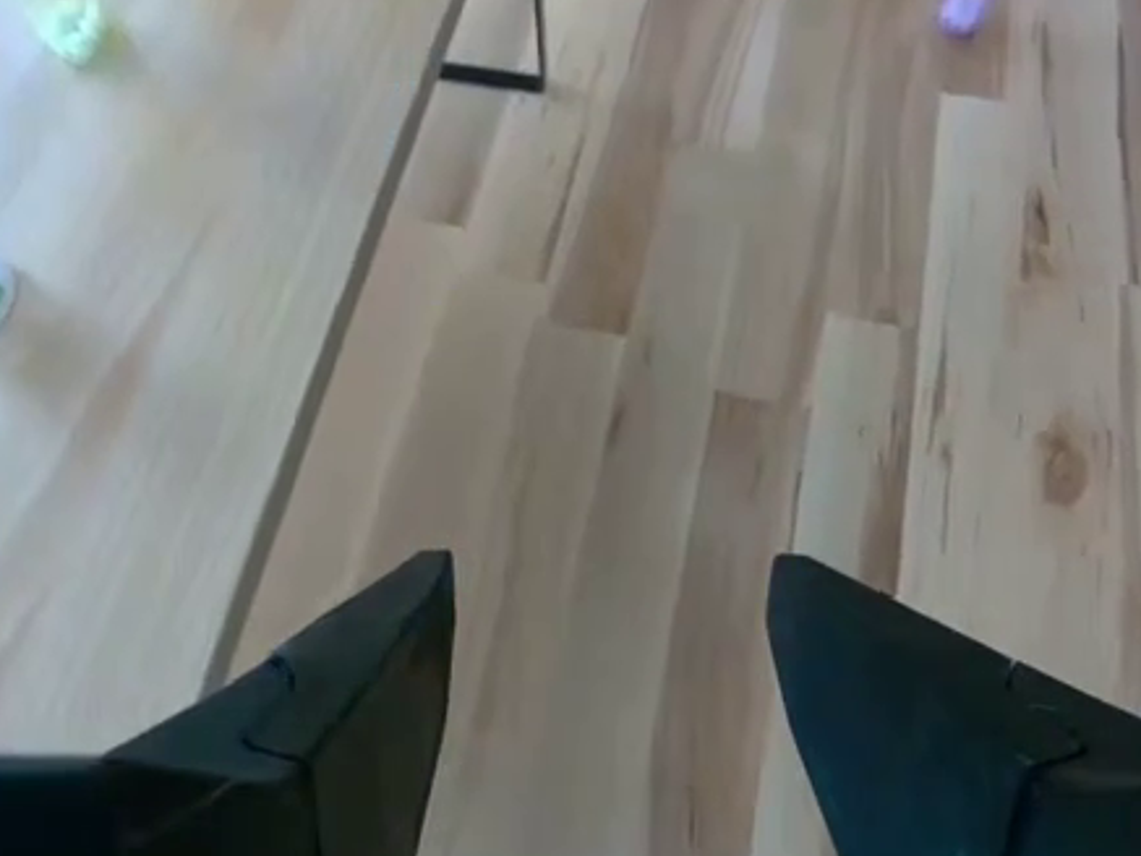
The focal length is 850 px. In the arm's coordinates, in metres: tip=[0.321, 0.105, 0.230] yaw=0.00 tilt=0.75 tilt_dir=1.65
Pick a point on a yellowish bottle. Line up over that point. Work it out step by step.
Yellowish bottle: pixel (66, 27)
Where the gripper would land: (623, 739)
Gap right in the picture ≈ -0.177 m
Gap up in the picture ≈ 0.210 m
Picture right, in the arm's axes = (cos(yaw), sin(yaw)) = (cos(0.00), sin(0.00)) = (1.000, 0.000)
Picture up, in the arm's axes = (-sin(yaw), cos(yaw)) = (0.000, 1.000)
Move = gap right × picture right + gap up × picture up = -0.177 × (1.000, 0.000) + 0.210 × (0.000, 1.000) = (-0.177, 0.210) m
New position = tip + move = (0.321, 0.105) + (-0.177, 0.210) = (0.144, 0.315) m
Length of the move = √((-0.177)² + 0.210²) = 0.275 m
Lined up before moving (within 0.02 m)? 0.275 ≥ 0.02, so no
